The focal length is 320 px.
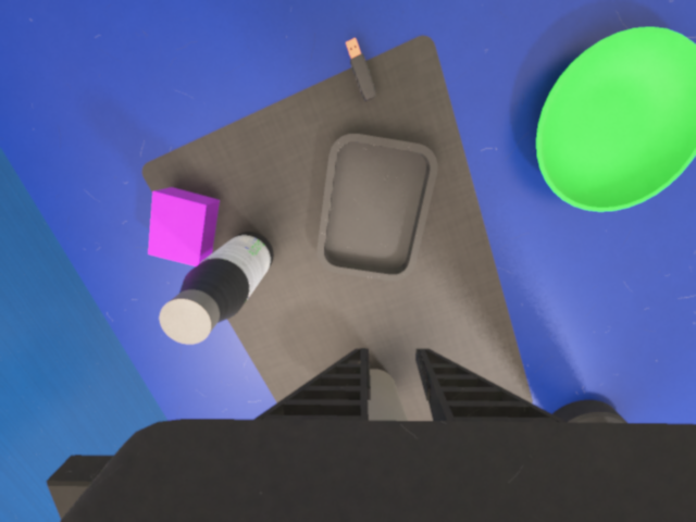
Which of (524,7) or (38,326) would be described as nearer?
(524,7)

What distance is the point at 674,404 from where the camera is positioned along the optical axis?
14.51 inches

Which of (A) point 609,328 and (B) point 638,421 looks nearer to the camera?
(A) point 609,328

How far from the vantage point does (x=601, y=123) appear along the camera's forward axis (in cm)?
27.0

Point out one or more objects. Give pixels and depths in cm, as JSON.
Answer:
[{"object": "plug", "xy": [361, 71], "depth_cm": 25.2}, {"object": "tray", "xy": [375, 206], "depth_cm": 29.5}, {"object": "block", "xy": [182, 225], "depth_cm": 27.6}, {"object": "bowl", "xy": [621, 120], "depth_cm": 26.9}, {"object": "bottle", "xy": [216, 288], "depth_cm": 20.7}]

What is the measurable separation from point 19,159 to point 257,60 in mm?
233

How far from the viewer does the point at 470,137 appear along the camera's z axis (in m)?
0.279

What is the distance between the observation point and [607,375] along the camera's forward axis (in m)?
0.357

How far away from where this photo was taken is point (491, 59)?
259 mm

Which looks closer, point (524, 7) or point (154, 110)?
point (524, 7)

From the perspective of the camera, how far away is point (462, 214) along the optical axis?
0.299m

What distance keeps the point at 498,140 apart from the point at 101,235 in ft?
1.233

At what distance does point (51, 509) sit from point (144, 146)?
0.498 meters

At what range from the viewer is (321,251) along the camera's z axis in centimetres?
29.4

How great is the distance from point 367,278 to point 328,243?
53 millimetres

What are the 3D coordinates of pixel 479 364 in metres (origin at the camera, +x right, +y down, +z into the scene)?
(0.143, 0.113, 0.353)

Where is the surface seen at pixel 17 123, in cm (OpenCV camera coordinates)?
(-28.4, -11.8, 27.9)

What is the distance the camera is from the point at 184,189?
0.968 feet
